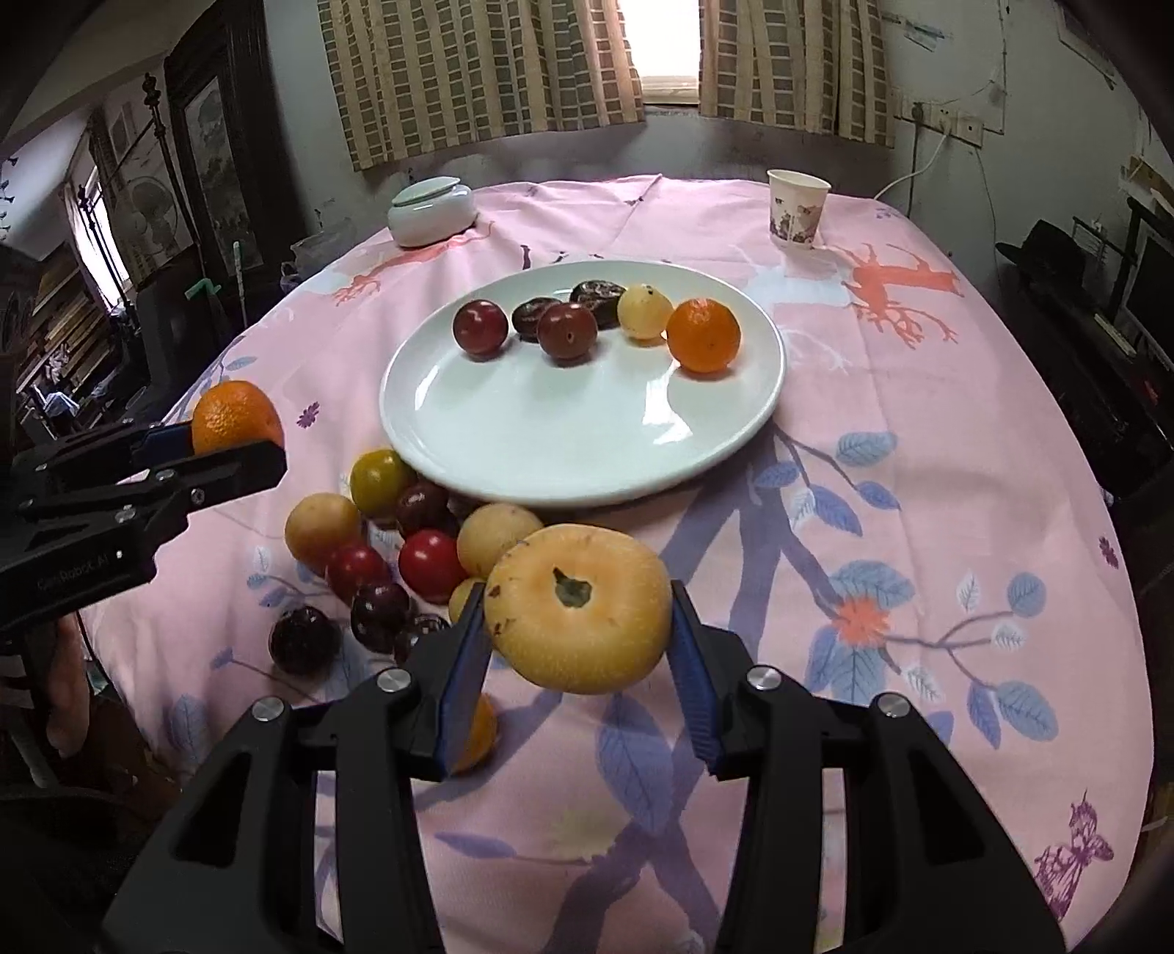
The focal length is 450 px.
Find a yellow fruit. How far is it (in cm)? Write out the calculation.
Position in the image: (580, 601)
Opposite edges: (485, 601), (670, 616)
Apparent span = √((670 − 485)² + (616 − 601)²) = 186 px
Physical span ≈ 4.3 cm
Distance = focal length × physical span ÷ apparent span = 450 × 4.3 ÷ 186 = 10.4 cm
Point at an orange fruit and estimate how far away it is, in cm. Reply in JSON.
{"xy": [703, 332], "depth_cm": 24.9}
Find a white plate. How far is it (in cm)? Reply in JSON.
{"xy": [519, 428], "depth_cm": 26.2}
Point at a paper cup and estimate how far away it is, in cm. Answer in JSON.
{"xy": [797, 194], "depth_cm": 36.3}
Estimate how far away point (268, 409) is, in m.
0.14
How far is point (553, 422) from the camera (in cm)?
26.2
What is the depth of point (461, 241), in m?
0.54
